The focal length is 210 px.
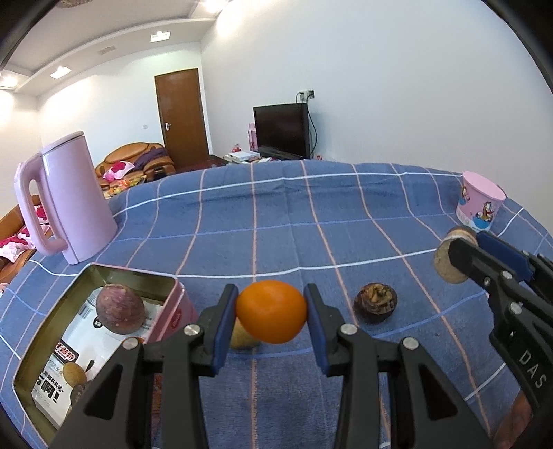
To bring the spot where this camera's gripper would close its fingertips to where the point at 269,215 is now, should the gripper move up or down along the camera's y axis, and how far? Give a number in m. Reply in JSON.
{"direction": "up", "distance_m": 0.066}

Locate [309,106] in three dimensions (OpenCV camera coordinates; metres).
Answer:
(0.311, -1.028, 1.423)

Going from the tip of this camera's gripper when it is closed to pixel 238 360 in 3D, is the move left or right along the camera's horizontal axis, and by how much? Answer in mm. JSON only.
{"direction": "left", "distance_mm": 24}

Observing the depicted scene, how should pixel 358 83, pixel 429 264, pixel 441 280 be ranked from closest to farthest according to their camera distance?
pixel 441 280, pixel 429 264, pixel 358 83

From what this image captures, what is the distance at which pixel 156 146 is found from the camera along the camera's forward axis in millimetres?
3027

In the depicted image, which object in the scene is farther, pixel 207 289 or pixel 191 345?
pixel 207 289

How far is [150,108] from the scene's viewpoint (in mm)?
2938

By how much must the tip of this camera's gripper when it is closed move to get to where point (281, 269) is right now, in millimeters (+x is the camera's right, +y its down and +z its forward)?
(12, 1, 94)

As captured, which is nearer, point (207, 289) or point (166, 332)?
point (166, 332)

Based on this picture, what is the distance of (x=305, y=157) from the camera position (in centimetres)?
151.0

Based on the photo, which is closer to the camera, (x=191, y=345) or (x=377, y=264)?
(x=191, y=345)

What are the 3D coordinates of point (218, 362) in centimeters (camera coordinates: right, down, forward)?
(-1.9, 4.7, 6.7)

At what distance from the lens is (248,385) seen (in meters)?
0.124

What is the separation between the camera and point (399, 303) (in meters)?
0.168

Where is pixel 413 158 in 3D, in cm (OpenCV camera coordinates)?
(78.3, -42.8, 90.3)

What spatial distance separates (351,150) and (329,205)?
1.193 metres

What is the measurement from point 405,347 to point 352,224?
24.6 centimetres

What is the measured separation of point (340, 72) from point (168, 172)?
2.685 meters

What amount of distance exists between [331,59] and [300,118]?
0.528 metres

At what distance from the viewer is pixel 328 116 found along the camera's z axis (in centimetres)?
131.5

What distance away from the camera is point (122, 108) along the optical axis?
2615 millimetres

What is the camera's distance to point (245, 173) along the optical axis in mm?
345

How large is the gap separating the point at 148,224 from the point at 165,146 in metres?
3.979

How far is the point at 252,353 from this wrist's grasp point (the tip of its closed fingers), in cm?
6.1

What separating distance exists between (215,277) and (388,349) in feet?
0.618

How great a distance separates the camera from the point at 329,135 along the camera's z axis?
1.390 metres

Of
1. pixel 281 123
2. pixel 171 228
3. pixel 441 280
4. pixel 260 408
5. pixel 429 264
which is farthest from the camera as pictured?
pixel 281 123
